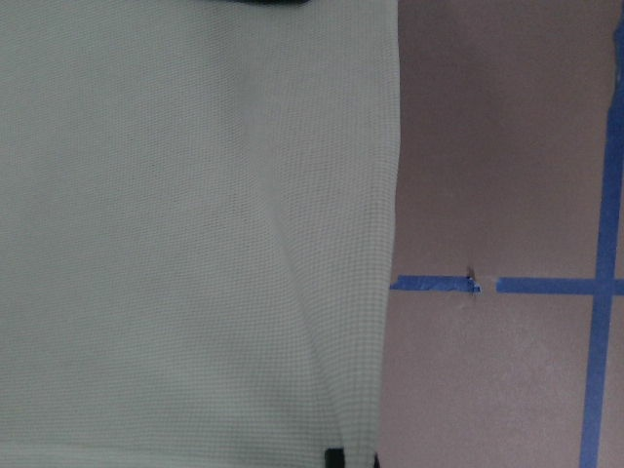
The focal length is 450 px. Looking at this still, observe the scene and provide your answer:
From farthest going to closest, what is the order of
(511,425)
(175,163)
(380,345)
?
(511,425)
(175,163)
(380,345)

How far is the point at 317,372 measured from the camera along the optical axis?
178 mm

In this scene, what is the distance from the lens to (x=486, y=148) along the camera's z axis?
26.4 cm

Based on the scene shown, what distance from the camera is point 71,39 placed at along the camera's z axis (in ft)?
0.888

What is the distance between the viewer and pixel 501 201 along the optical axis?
26.7 cm

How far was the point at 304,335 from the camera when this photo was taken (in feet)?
0.616

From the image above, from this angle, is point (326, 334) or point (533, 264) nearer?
point (326, 334)

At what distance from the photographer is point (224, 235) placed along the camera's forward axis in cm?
21.8

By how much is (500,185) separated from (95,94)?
243mm

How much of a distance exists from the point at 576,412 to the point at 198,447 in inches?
9.05

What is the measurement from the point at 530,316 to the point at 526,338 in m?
0.015

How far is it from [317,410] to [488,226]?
0.158m

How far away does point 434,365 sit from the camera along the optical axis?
0.293m

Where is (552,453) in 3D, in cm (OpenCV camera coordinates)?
(15.2, 14.1, 28.6)

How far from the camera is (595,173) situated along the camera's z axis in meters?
0.252

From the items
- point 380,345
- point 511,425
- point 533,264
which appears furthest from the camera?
point 511,425

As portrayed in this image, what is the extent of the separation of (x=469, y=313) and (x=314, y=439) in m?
0.149

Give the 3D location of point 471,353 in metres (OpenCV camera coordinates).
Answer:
(0.100, 0.077, 0.286)

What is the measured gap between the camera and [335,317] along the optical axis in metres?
0.171

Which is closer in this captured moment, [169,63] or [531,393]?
[169,63]

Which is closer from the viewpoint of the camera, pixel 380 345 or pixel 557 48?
pixel 380 345

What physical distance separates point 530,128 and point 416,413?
195 mm

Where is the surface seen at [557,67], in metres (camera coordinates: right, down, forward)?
(0.135, -0.091, 0.248)
